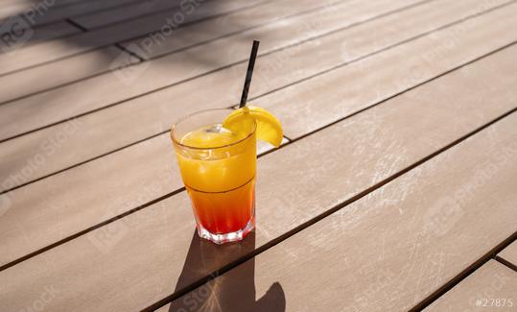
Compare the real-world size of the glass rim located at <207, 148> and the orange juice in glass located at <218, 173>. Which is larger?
orange juice in glass
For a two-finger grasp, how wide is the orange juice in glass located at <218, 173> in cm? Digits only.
7.5
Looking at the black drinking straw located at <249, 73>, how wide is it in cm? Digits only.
0.7
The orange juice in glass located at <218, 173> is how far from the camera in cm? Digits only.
70.7
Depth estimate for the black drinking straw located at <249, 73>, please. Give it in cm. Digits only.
69.8
